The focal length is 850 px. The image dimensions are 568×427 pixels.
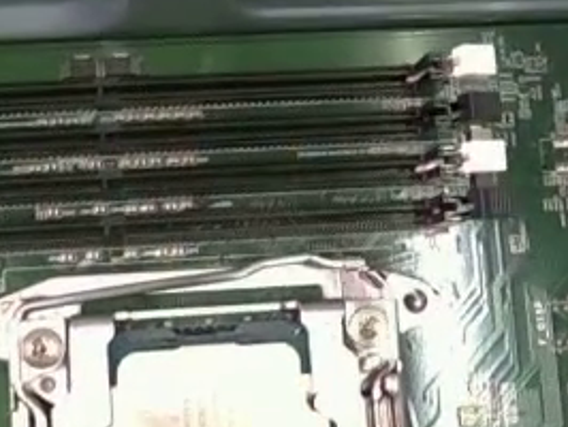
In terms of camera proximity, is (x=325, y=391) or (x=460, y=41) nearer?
(x=325, y=391)

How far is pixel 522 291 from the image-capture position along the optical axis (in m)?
0.20

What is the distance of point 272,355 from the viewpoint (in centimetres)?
17.8

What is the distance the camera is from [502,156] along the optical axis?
182 millimetres

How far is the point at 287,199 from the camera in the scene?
18.9 cm

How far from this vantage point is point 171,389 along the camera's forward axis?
17.3 cm

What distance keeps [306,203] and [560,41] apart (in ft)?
0.24

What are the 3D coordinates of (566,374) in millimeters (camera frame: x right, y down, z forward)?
(63, 36, 198)

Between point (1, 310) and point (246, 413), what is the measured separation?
5.6cm

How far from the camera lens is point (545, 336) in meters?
0.20

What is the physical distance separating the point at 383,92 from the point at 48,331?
90 millimetres

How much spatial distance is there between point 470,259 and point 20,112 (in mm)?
106

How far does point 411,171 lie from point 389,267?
0.02 m

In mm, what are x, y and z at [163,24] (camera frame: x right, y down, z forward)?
(-27, -42, 186)

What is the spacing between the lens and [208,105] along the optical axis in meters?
0.19

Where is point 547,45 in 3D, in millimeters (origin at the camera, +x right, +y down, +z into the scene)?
(61, -39, 207)

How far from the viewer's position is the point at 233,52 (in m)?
0.19

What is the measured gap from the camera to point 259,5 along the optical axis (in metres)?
0.18

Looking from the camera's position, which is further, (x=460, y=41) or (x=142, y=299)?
(x=460, y=41)
